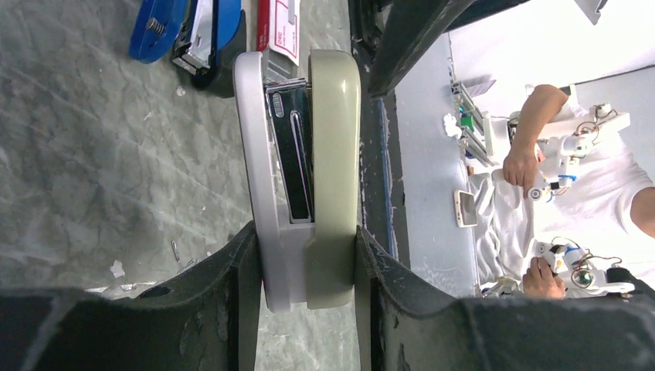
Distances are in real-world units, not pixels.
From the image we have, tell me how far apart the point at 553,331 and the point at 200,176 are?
0.694ft

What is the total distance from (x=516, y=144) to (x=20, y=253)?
3.425 feet

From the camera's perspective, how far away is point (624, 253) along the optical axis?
3.084 feet

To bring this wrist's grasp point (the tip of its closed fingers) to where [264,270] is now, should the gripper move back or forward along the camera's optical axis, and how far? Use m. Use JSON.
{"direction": "back", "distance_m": 0.032}

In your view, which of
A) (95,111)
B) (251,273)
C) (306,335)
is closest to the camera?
(251,273)

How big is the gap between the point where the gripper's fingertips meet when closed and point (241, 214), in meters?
0.105

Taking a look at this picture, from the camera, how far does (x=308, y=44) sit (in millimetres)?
338

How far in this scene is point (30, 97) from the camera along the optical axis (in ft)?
0.487

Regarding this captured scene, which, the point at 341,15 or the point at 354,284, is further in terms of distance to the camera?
the point at 341,15

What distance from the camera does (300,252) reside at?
12.8cm

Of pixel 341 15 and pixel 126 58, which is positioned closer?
pixel 126 58

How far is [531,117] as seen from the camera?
3.091 ft

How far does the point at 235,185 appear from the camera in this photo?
238 millimetres

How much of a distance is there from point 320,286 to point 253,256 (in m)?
0.043

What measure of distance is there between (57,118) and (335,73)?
0.140m

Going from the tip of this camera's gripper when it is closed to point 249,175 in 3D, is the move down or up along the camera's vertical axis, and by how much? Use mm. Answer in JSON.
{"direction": "up", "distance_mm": 21}

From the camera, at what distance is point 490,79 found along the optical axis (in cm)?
207.3

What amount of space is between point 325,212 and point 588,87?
276.6 centimetres

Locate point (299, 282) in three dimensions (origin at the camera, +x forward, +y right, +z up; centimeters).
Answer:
(13.3, -1.1, -3.8)

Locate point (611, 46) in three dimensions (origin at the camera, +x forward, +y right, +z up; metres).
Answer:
(1.791, 1.545, 0.764)

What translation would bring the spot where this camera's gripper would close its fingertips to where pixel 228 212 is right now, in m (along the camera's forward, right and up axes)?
(0.080, -0.061, 0.000)

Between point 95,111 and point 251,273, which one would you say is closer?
point 251,273

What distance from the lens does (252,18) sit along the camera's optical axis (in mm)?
274

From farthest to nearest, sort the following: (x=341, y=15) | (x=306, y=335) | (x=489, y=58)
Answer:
(x=489, y=58) → (x=341, y=15) → (x=306, y=335)

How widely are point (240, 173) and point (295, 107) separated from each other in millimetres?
142

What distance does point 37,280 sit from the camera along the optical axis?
0.142 meters

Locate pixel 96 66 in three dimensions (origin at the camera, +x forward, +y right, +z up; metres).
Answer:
(0.172, -0.120, 0.064)
